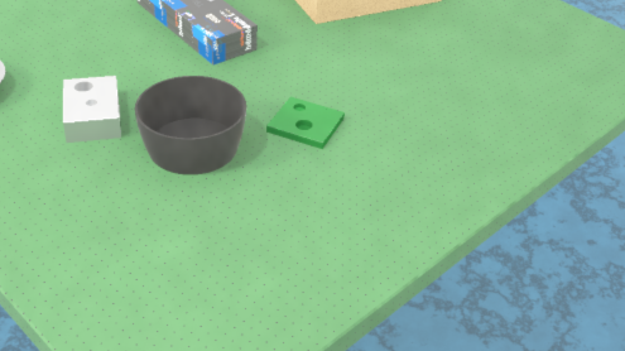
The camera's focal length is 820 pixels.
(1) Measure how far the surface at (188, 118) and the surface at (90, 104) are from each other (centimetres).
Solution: 11.0cm
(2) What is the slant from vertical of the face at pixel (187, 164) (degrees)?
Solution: 13 deg
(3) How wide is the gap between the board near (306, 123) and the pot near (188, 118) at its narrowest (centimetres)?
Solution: 3.3cm
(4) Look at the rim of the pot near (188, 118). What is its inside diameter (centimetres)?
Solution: 11.3cm
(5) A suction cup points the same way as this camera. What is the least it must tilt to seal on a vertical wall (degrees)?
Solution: 41 deg
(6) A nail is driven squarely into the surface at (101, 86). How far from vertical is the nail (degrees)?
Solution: 0 deg
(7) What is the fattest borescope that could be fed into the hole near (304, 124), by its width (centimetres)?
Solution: 2.0cm
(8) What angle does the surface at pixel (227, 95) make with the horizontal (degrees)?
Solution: 83 deg
